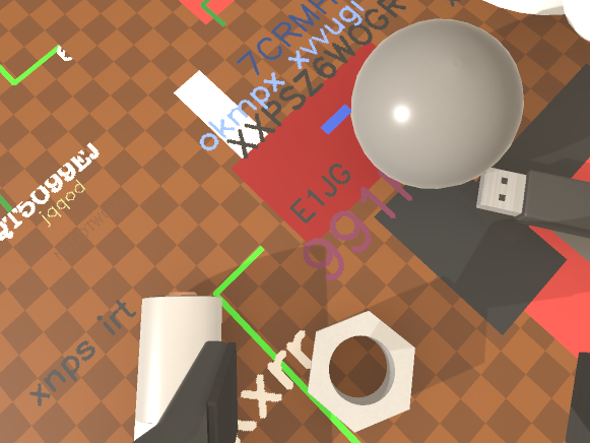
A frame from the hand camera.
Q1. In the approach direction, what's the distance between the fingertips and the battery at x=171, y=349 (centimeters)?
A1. 1.8 centimeters

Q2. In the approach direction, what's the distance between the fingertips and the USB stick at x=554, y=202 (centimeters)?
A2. 4.9 centimeters

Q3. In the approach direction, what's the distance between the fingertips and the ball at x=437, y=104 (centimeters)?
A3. 2.5 centimeters

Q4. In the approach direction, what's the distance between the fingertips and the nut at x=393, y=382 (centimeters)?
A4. 2.2 centimeters

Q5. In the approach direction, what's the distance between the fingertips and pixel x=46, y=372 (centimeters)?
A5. 3.3 centimeters

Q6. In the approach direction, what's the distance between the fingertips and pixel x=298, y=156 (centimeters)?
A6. 6.3 centimeters

